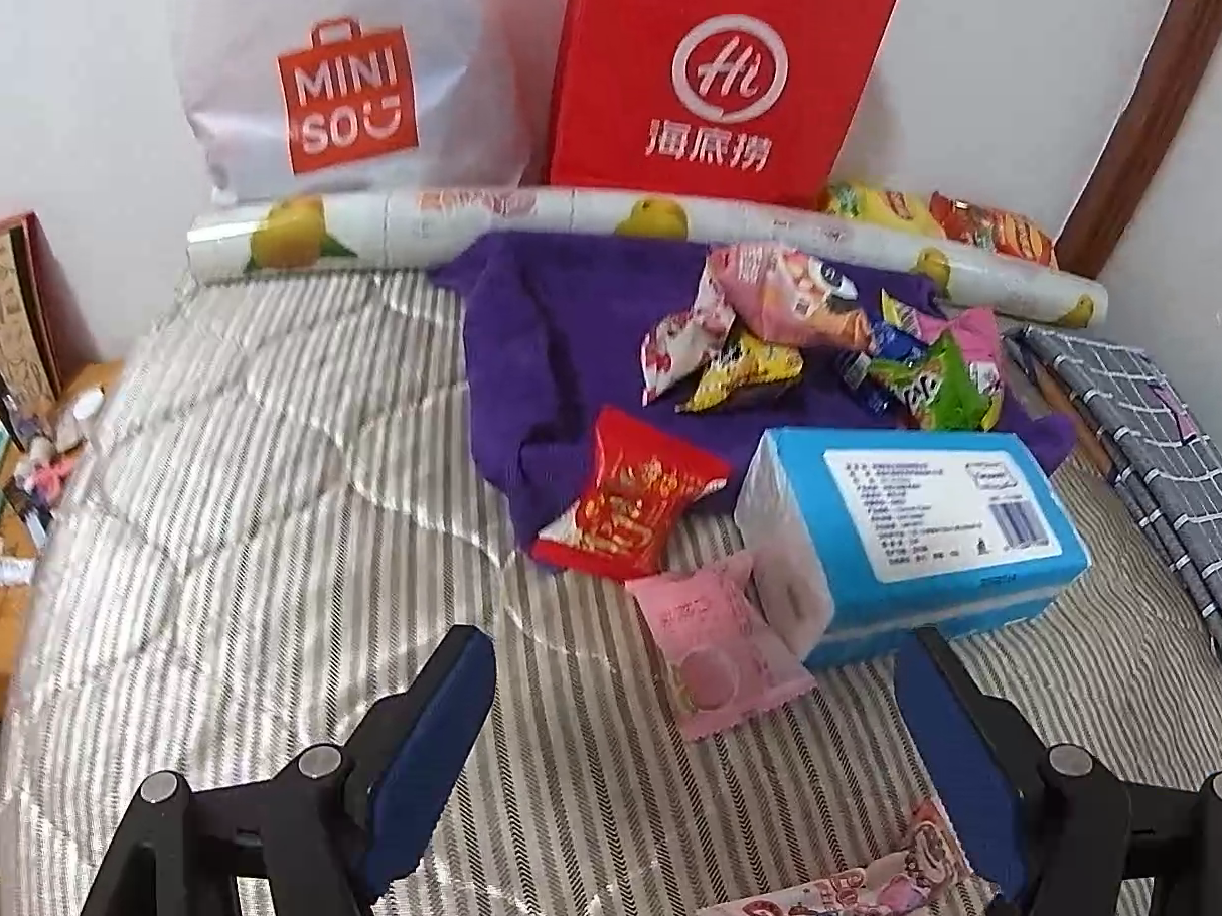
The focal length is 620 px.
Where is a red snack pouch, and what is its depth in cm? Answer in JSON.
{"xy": [629, 501], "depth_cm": 23.2}
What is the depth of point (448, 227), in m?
0.351
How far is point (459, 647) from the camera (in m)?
0.095
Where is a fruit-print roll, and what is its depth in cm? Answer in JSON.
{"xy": [353, 232], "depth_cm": 32.9}
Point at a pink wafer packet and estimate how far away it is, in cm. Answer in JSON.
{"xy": [722, 643], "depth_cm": 22.5}
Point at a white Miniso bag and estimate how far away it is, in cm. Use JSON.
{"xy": [342, 24], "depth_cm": 25.1}
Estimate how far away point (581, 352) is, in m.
0.350
